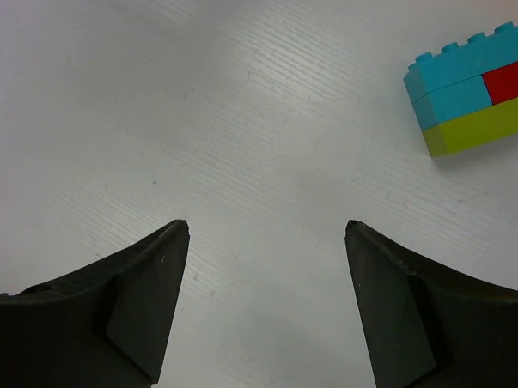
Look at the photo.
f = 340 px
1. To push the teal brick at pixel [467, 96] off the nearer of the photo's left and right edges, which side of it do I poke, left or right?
Left
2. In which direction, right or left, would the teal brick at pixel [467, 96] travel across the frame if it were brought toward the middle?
Left
